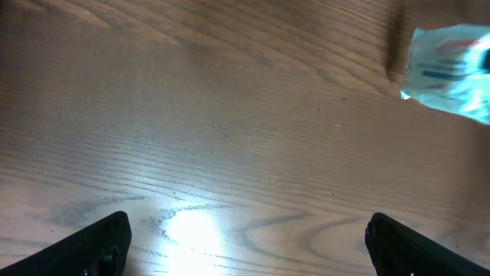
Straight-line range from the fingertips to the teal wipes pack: 11.5 in.
